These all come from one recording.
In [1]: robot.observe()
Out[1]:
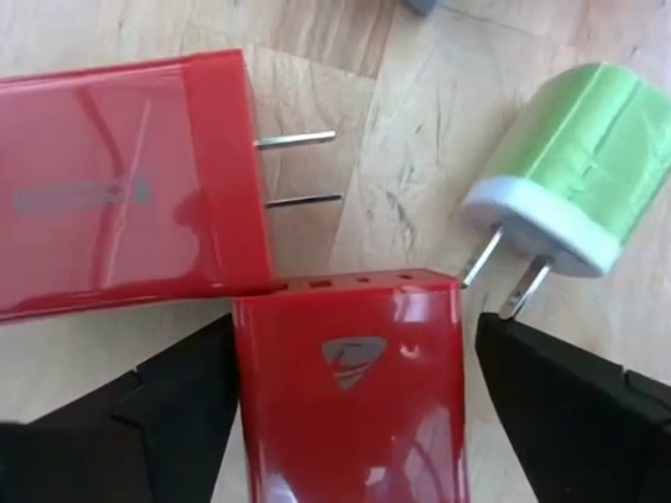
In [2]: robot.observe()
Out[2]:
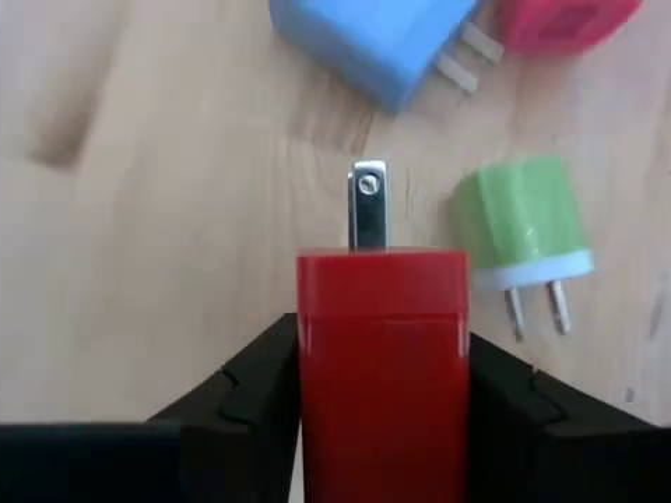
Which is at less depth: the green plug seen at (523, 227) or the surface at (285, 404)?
The surface at (285, 404)
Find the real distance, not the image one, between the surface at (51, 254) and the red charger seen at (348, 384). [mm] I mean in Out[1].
59 mm
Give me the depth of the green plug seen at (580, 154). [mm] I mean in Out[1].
90 mm
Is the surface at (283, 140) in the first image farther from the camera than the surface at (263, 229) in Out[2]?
No
